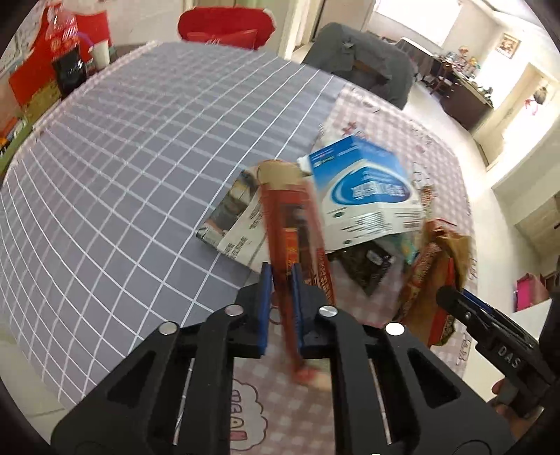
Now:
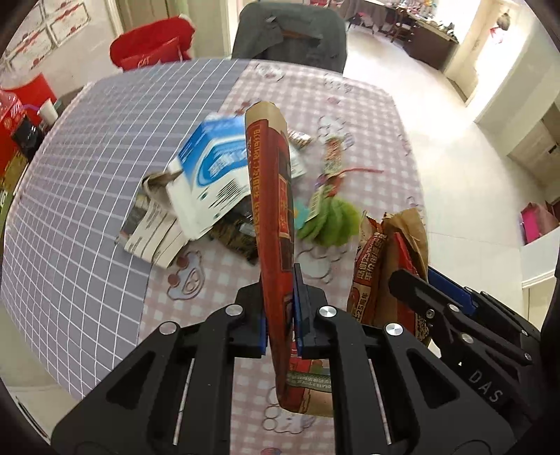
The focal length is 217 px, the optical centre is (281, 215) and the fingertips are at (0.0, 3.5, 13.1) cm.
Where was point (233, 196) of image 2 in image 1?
[375, 229]
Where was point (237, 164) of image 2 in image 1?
[386, 198]
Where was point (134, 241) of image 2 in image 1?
[234, 241]
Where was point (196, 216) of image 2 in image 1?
[323, 232]
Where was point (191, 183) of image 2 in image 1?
[323, 193]
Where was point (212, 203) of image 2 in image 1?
[347, 226]
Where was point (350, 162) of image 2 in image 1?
[436, 211]
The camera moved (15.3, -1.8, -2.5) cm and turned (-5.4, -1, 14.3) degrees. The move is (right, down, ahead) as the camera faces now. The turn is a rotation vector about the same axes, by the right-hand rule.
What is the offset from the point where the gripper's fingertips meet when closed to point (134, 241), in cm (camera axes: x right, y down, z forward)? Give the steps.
Same point in image 1: (234, 241)
Lens distortion: too large to triangulate
Depth by eye ≈ 23.1 cm
Right of the camera ≈ -18.9 cm
Down from the camera ≈ 3.3 cm
Offset = (right, down, depth) - fingertips = (-18.9, 3.3, 23.1) - (0.0, 3.5, 13.1) = (-18.9, -0.2, 10.0) cm
If I closed now, would that point be between the fingertips? no
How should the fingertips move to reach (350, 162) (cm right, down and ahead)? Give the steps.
Same point in image 1: (436, 211)
Lens distortion: too large to triangulate
Depth by eye ≈ 32.4 cm
Right of the camera ≈ 10.9 cm
Down from the camera ≈ -8.5 cm
Offset = (right, down, depth) - fingertips = (10.9, -8.5, 32.4) - (0.0, 3.5, 13.1) = (10.9, -12.0, 19.3) cm
If I closed now, would that point be between the fingertips? no
